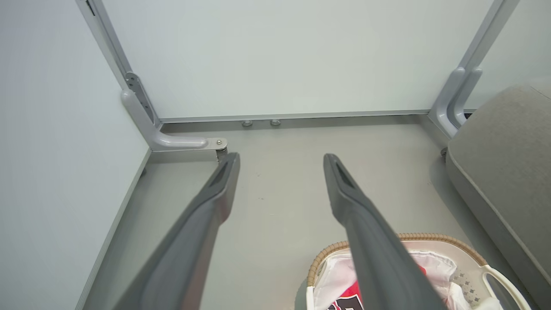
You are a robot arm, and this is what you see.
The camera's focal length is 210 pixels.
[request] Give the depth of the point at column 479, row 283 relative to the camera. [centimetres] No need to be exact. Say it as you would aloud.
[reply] Thirty-one centimetres.
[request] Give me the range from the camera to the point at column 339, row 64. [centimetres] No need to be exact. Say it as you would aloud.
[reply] Fifty-seven centimetres.
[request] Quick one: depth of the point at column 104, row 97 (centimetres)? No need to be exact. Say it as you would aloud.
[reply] Thirty-nine centimetres.
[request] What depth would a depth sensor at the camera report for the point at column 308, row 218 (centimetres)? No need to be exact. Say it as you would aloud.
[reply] Fifty-one centimetres.
